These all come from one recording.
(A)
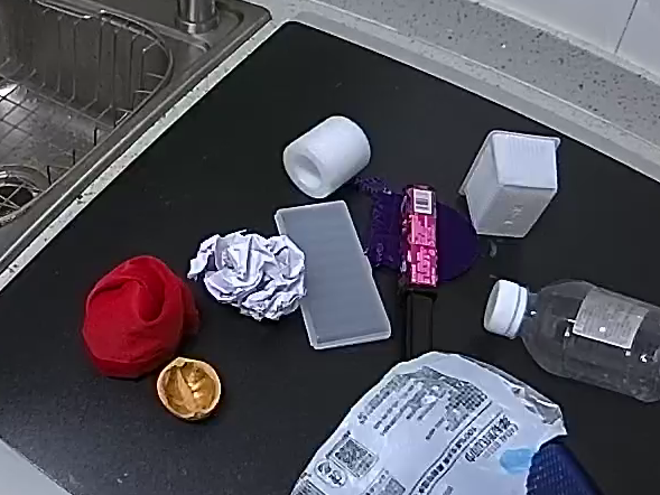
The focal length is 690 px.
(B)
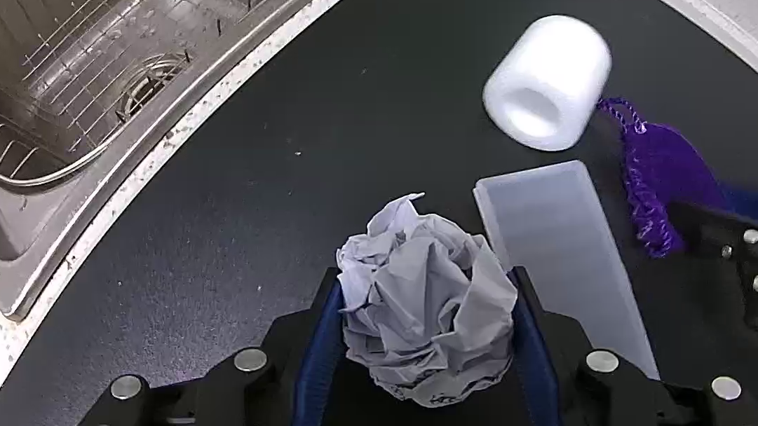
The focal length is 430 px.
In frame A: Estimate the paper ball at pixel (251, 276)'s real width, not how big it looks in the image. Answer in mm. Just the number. 47
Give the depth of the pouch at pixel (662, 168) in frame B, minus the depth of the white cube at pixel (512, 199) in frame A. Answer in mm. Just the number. -251
